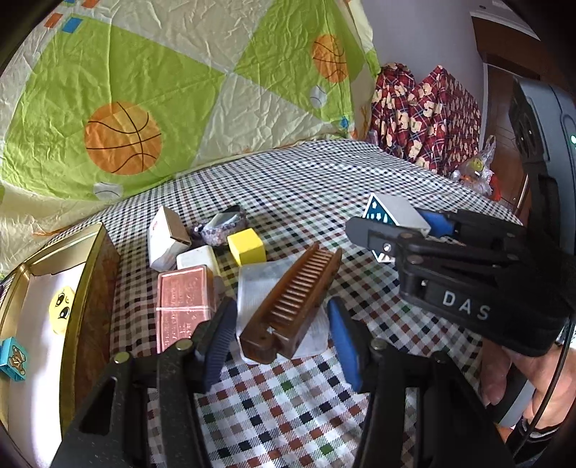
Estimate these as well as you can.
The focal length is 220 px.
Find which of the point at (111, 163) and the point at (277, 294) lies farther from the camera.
The point at (111, 163), it's more distant.
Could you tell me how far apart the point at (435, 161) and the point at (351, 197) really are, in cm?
Somewhere around 62.3 centimeters.
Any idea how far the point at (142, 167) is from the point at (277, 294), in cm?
Looks like 40.0 centimeters.
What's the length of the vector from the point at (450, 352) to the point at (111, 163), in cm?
53.9 centimeters or so.
